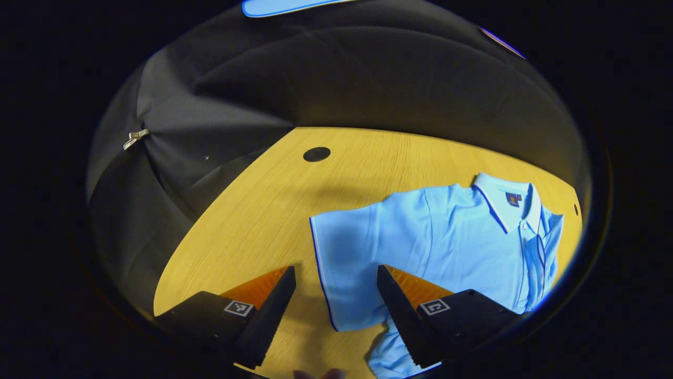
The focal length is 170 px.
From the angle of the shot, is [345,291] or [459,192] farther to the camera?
[459,192]

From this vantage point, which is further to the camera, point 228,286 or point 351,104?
point 351,104

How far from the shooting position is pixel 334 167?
274mm

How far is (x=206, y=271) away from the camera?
0.527ft

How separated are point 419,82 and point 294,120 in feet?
0.936

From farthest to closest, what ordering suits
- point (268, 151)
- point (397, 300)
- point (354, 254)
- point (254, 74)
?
1. point (268, 151)
2. point (254, 74)
3. point (354, 254)
4. point (397, 300)

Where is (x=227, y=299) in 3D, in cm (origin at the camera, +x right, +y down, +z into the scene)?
(-6.7, 7.5, 6.7)

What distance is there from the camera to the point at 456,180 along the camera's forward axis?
0.697ft

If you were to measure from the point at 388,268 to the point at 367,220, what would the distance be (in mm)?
71

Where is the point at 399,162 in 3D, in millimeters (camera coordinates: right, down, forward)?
(106, -57, 259)

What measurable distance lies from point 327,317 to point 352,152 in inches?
11.10

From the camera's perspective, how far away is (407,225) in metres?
0.175

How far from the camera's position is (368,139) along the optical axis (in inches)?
12.52

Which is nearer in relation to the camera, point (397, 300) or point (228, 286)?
point (397, 300)

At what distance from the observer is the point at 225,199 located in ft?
0.848

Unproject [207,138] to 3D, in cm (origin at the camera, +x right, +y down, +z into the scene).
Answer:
(-34.3, -16.6, 33.3)

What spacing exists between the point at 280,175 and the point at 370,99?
0.226m

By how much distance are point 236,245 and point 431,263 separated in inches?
9.42

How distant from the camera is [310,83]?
9.78 inches

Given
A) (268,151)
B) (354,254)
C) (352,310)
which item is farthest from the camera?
(268,151)

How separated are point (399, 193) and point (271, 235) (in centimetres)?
17.7

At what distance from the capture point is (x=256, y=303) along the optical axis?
0.074 metres

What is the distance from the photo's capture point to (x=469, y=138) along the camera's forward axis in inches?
9.93
